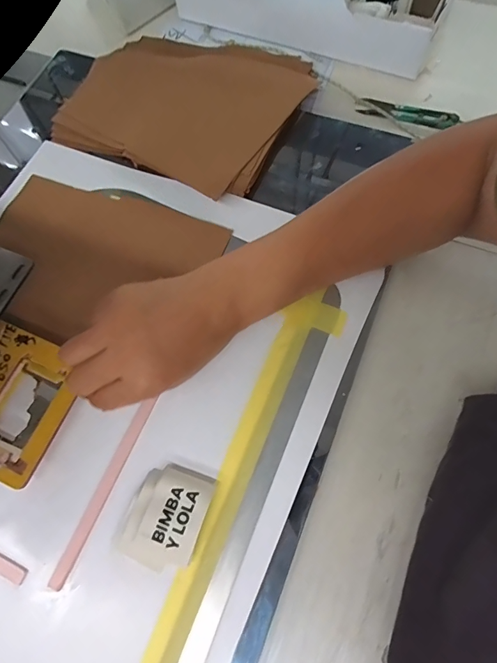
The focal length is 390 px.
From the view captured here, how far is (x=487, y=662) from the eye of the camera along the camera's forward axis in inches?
6.61

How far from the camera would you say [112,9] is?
48.4 centimetres

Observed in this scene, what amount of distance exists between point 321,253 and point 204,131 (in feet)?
0.77

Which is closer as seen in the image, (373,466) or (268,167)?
(373,466)

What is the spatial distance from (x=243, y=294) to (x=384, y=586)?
234 millimetres

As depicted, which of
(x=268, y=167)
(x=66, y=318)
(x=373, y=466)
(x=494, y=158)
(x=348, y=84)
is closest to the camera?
(x=494, y=158)

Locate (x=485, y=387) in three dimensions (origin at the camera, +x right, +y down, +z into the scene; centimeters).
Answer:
(19.4, 4.6, 32.0)

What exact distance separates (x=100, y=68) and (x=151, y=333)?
0.39 metres

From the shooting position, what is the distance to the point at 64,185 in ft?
1.32

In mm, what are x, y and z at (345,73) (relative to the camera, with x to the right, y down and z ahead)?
(112, -297, 449)

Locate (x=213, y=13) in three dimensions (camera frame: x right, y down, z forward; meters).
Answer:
(-0.044, -0.393, 0.481)

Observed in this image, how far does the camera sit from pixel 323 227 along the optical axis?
286mm

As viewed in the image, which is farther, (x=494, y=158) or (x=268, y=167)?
(x=268, y=167)

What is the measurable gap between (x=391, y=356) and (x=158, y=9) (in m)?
0.52

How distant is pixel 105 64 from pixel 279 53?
20.8 cm

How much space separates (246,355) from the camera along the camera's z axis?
33.6cm

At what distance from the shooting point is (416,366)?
1.086 ft

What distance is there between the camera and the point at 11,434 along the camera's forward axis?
1.042 feet

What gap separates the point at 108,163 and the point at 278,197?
0.601 ft

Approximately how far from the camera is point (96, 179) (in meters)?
0.40

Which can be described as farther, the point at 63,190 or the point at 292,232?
the point at 63,190

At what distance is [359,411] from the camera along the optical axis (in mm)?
323

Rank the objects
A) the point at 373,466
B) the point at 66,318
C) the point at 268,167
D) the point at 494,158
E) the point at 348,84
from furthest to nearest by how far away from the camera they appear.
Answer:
the point at 348,84, the point at 268,167, the point at 66,318, the point at 373,466, the point at 494,158
